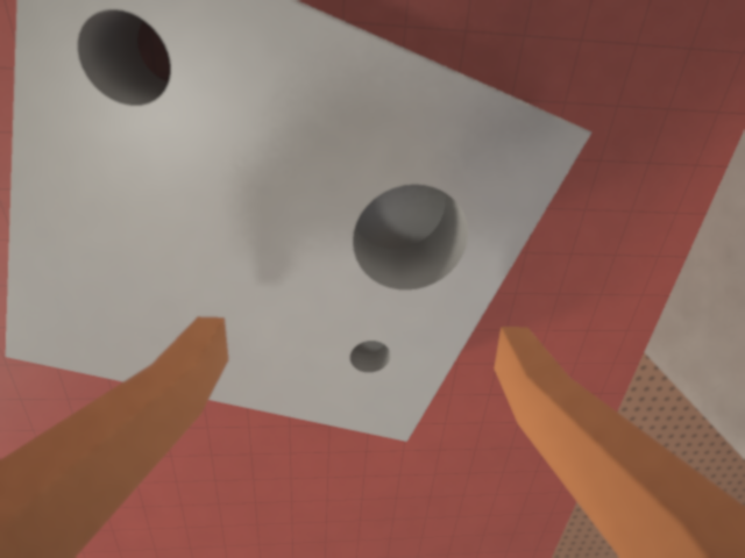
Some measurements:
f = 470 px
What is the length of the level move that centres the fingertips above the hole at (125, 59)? 3 in
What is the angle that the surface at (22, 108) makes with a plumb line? 90°
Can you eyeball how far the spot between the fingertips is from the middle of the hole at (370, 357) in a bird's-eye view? 1 in
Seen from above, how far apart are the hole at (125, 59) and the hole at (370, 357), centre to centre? 4 in
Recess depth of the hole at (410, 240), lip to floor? 1 in
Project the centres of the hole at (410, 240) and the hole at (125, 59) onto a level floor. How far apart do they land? 3 in
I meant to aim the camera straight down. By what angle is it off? 30°
